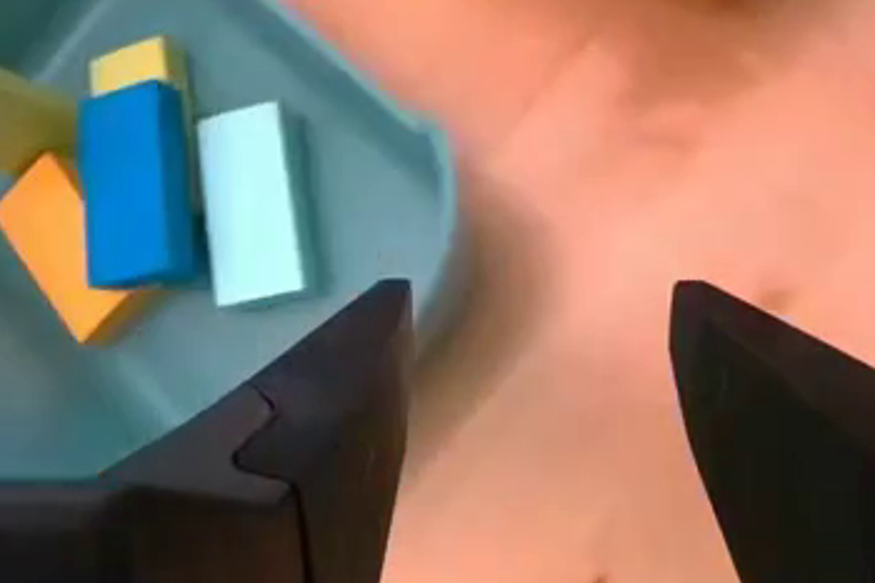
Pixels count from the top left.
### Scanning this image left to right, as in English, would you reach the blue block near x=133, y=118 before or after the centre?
before

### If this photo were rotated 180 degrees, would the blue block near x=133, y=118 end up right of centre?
yes

